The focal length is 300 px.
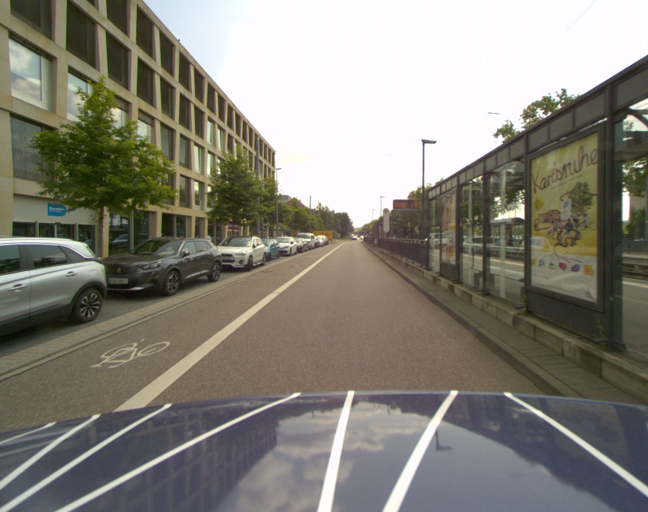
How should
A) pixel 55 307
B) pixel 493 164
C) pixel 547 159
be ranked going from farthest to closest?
pixel 55 307 > pixel 493 164 > pixel 547 159

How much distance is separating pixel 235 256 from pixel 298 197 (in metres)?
38.4

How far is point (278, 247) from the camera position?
70.1ft

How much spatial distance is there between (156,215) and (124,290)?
64.8 ft

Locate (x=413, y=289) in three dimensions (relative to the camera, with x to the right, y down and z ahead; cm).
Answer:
(266, 96, 875)

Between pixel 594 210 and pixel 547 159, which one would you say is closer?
pixel 594 210

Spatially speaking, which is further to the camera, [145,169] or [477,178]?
[145,169]

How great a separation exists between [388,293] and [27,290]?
7.21 m

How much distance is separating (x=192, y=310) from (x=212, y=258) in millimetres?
3495

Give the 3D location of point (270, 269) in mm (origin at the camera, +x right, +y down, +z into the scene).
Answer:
(-2683, 658, 16452)

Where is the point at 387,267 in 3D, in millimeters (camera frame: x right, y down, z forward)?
(3281, 537, 15080)

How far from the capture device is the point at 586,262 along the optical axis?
2880 millimetres

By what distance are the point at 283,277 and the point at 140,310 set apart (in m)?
5.95

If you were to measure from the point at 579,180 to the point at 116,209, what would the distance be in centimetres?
1429

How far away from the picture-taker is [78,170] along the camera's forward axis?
12.8 m

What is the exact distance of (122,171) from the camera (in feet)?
39.4

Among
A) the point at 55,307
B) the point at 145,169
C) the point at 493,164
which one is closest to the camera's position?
the point at 493,164

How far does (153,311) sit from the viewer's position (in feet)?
25.0

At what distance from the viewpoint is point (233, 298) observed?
9006mm

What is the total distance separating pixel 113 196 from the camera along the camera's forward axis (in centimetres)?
1152

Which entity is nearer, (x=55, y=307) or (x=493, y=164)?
(x=493, y=164)

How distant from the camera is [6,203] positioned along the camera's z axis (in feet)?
49.0

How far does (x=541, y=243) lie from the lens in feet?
11.8
